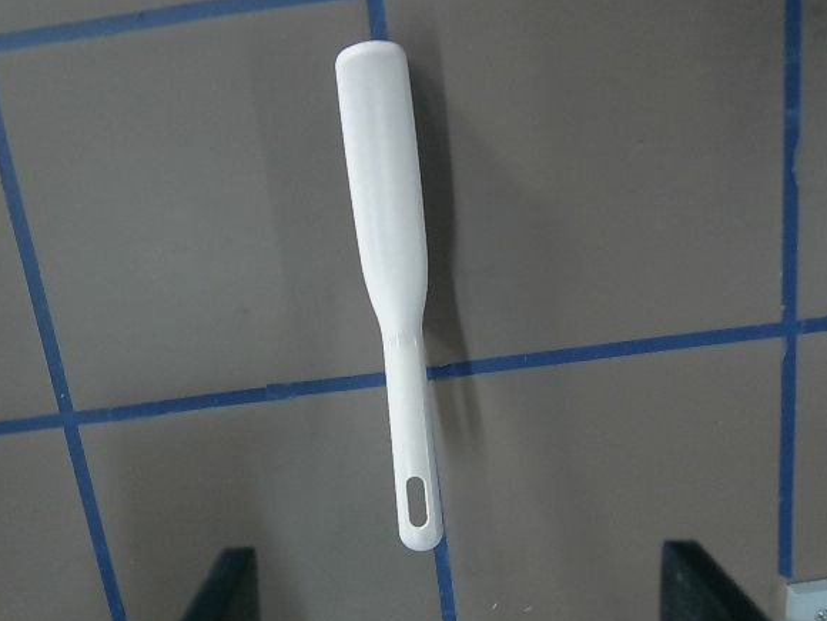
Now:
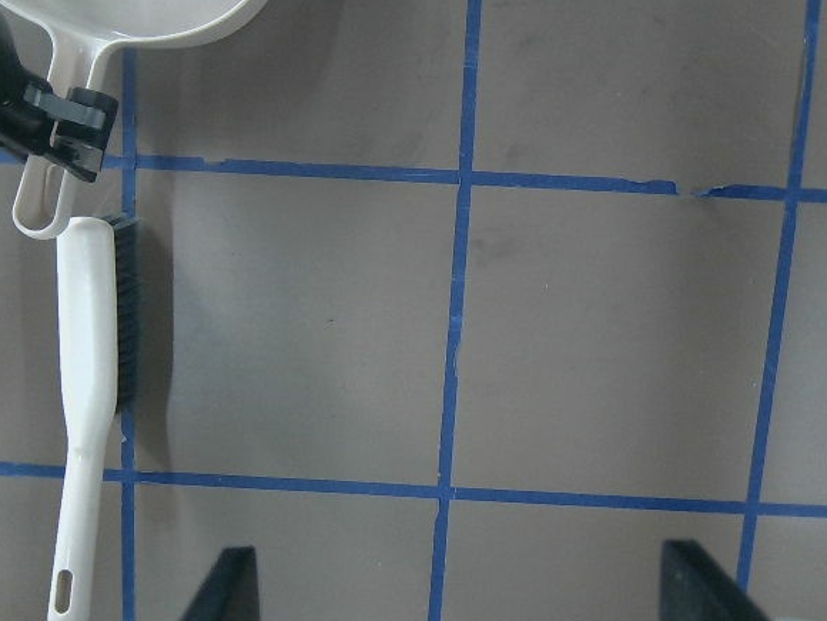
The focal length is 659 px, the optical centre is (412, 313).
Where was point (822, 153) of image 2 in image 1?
out of view
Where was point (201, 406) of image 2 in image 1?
[495, 275]
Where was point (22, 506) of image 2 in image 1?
[300, 428]
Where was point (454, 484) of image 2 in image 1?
[801, 316]
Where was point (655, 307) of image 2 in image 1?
out of view
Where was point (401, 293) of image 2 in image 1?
[724, 93]
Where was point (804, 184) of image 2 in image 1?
out of view
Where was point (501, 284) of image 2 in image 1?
out of view
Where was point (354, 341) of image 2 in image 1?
[671, 164]
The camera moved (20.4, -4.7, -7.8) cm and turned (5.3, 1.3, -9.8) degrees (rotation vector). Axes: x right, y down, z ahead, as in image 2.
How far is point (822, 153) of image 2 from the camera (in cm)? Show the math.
In image 1: out of view, so can't triangulate
Depth by eye ≈ 47.1 cm
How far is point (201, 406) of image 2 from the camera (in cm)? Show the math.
In image 1: (495, 275)
Lens distortion: small
Corrected for the turn = (495, 275) rotated by (-5.3, -1.3, 9.8) degrees = (480, 349)
Disparity in x = 480 − 201 = 279 px
Pixels from centre = 480 − 412 = 68 px
Depth = (focal length × move right − pixels from centre × move ahead) / disparity = (659 × 20.4 − 68 × (-7.8)) / 279 = (13443.6 − (-530.4)) / 279 = 13974 / 279 = 50.1 cm
